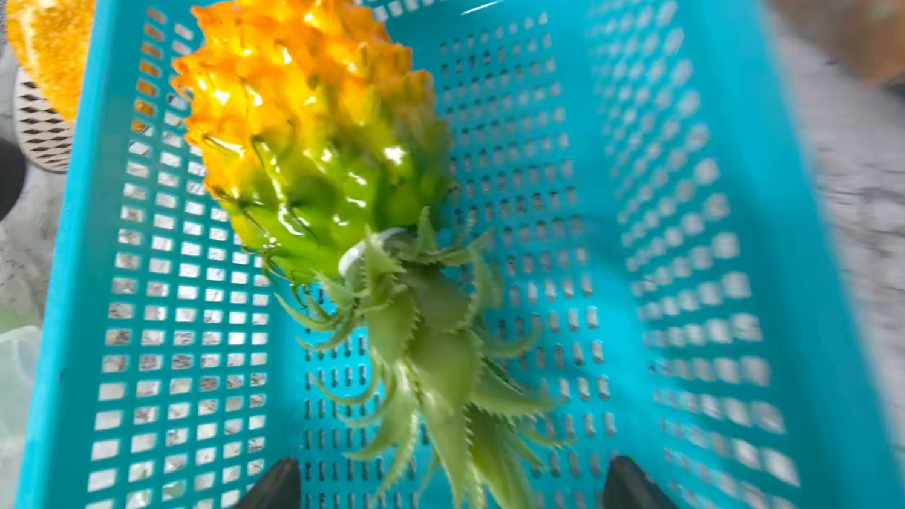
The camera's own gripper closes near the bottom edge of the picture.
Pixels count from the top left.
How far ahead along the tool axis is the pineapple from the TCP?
0.082 m.
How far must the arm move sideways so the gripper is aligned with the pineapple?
0.049 m to the left.
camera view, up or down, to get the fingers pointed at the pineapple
Up.
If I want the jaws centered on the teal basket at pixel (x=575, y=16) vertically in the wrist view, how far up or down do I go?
0.097 m up.
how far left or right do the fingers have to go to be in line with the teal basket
0.065 m to the right.
